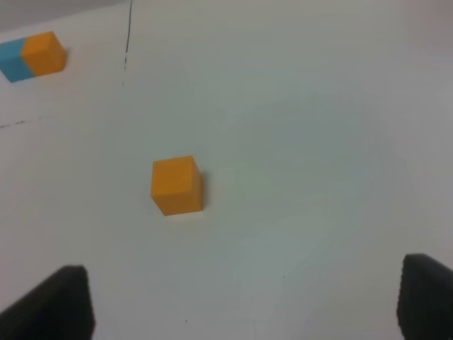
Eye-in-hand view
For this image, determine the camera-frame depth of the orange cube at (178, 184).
34.6 cm

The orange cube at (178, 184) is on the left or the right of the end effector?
left

